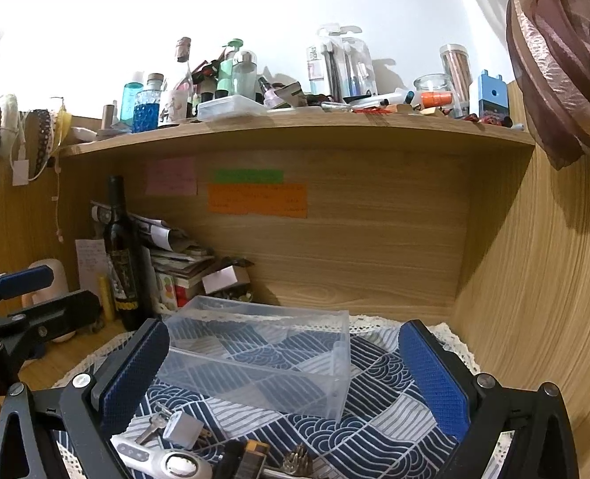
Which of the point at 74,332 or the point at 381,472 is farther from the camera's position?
the point at 74,332

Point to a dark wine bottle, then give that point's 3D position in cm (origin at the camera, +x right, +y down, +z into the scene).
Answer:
[122,254], at (-29.5, 2.5, 40.3)

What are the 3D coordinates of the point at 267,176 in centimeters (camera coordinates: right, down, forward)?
(-5.3, -12.1, 51.3)

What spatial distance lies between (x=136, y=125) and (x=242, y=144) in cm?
17.8

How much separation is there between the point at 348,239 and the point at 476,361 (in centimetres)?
31.9

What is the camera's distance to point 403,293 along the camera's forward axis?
50.0 cm

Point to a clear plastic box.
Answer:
[264, 365]

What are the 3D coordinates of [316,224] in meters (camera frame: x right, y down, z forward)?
(0.040, -0.027, 0.512)

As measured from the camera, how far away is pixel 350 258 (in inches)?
20.11

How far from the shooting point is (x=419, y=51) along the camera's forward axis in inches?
16.15

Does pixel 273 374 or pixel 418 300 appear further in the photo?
pixel 418 300

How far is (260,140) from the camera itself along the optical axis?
0.382 metres

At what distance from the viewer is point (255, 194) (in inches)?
20.69

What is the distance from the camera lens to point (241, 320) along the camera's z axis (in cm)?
46.8

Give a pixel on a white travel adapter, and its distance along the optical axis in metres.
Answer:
(182, 429), 0.207 metres

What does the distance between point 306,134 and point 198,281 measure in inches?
13.38

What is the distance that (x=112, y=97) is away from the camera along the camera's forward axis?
1.845ft

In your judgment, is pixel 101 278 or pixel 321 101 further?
pixel 101 278

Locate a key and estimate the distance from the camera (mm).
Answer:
(150, 428), 222 mm

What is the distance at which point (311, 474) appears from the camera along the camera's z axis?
190 millimetres

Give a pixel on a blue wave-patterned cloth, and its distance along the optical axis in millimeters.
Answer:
(383, 431), 248 millimeters

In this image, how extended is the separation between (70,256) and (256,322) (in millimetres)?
407
